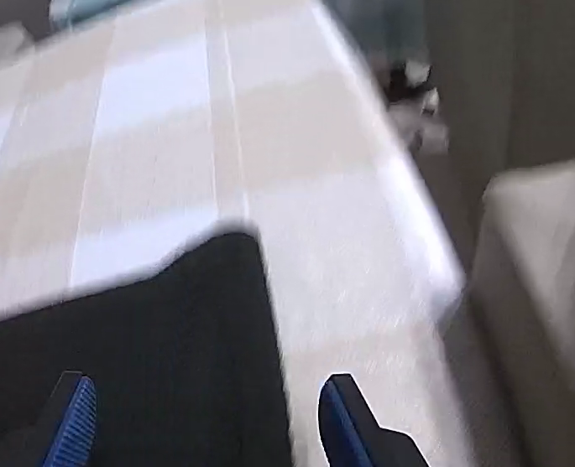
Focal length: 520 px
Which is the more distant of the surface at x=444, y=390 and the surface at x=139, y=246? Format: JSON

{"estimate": "surface at x=139, y=246"}

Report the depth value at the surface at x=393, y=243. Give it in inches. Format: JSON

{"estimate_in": 8.2}

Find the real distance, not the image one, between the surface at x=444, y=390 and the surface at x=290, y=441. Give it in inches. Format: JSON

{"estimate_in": 2.3}

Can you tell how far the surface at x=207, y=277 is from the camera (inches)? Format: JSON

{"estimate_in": 8.0}

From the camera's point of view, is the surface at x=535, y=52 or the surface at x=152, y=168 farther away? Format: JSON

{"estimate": "surface at x=535, y=52"}

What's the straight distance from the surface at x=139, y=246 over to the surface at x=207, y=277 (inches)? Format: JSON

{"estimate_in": 2.1}

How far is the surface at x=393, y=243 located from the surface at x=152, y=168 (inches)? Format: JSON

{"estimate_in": 5.4}

